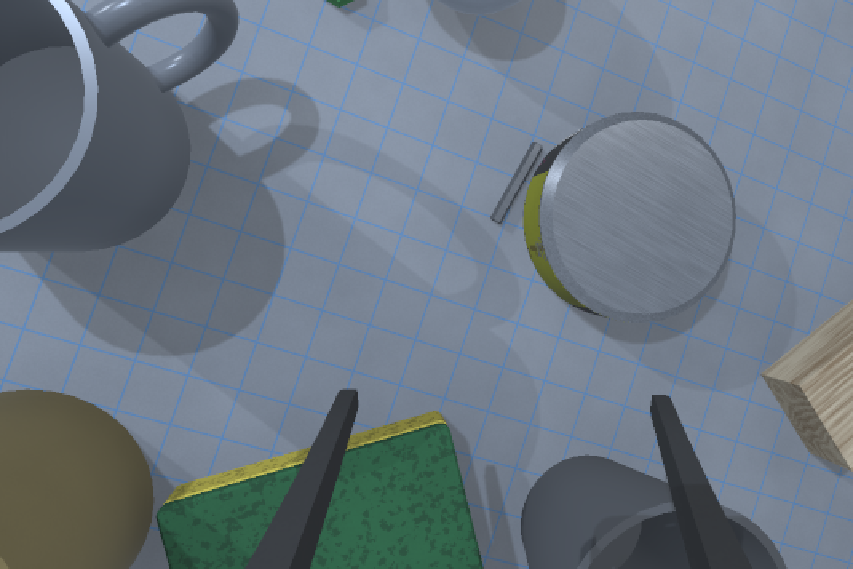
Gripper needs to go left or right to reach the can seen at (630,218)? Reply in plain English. Relative to the gripper, the can seen at (630,218) is on the right.
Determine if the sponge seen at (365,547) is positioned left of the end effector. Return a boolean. true
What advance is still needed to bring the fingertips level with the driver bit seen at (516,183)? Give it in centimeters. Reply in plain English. The approach depth from the fingertips to the driver bit seen at (516,183) is about 15.1 cm.
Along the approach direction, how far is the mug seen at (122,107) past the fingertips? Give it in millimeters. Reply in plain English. In the gripper's forward direction, the gap from the tips to the mug seen at (122,107) measures 64 mm.
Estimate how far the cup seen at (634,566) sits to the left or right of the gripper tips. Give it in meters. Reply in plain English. The lateral move that lines the hand up with the cup seen at (634,566) is 0.055 m right.
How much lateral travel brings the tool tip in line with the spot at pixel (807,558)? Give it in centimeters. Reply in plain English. The lateral offset of the spot at pixel (807,558) from the gripper fingertips is 14.5 cm right.
